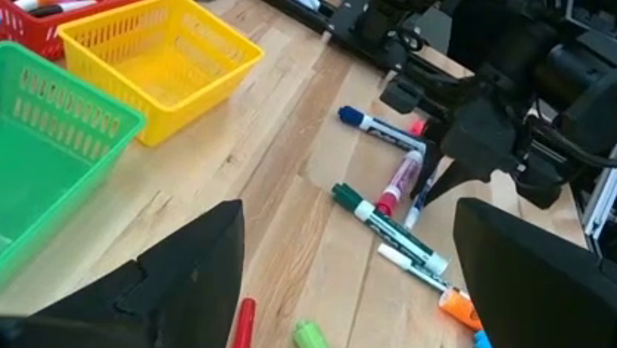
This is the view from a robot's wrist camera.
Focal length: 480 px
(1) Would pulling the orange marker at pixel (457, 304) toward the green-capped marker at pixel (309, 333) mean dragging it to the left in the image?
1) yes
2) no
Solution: 1) yes
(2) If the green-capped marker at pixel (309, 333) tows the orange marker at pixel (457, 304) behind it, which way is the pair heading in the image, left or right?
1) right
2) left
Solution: 2) left
